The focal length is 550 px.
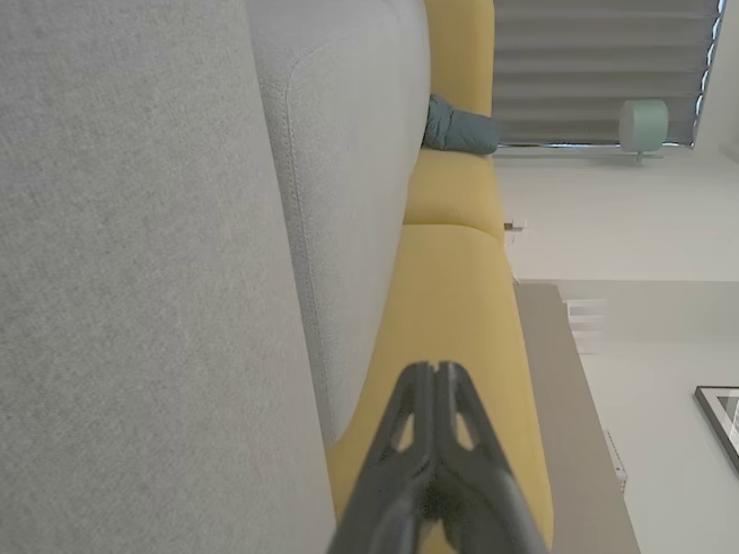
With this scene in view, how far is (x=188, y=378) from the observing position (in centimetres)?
26.2

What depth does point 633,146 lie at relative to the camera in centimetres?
311.8

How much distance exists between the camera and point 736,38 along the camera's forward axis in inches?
129.60

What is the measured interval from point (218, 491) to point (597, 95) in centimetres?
386.4

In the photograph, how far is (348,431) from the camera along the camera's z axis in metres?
0.90

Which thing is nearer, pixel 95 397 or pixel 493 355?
pixel 95 397

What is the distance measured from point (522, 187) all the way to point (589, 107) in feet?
3.51

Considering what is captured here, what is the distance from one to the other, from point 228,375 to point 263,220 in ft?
0.39

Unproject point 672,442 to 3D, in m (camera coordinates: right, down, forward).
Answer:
(0.952, 0.518, 1.596)

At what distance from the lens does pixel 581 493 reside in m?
1.13

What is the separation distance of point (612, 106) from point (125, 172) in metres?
3.92

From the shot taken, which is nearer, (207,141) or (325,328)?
(207,141)

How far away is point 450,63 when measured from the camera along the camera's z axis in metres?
2.69

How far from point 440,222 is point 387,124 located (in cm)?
72.7

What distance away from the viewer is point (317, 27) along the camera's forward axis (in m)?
0.78

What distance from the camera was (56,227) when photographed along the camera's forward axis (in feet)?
0.62

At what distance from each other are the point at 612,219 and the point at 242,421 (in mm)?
2555

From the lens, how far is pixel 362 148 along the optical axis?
0.81m

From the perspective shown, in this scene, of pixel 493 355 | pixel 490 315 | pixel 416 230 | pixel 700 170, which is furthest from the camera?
pixel 700 170

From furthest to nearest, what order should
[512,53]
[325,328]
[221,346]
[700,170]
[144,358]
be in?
1. [512,53]
2. [700,170]
3. [325,328]
4. [221,346]
5. [144,358]

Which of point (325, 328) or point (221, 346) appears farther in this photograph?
point (325, 328)

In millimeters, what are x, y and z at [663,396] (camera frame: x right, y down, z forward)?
(1029, 415, 1800)

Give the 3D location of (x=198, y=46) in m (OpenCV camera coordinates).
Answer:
(-0.084, -0.114, 0.295)
